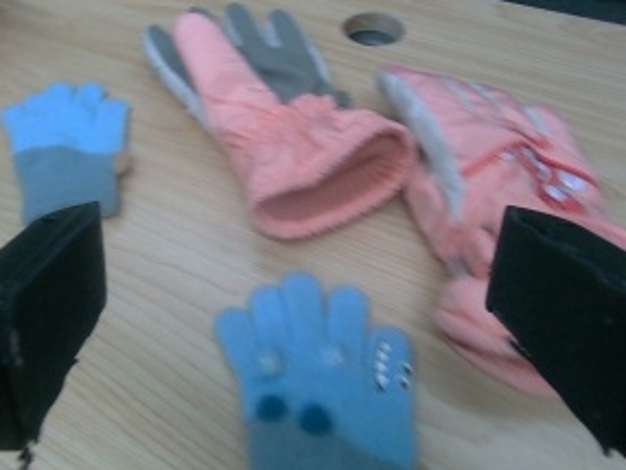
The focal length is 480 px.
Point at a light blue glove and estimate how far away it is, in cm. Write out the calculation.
Position in the image: (322, 368)
Edges: (238, 378), (410, 368)
Span in the image = sqrt((410 - 238)^2 + (378 - 368)^2) = 172 px
Actual span ≈ 7.8 cm
Distance from the camera = focal length * actual span / span in the image = 480 * 7.8 / 172 = 21.8 cm
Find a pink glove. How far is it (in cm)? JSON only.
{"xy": [502, 156], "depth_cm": 23.4}
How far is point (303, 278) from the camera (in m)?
0.245
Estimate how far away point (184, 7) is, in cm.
42.6
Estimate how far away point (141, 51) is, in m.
0.387
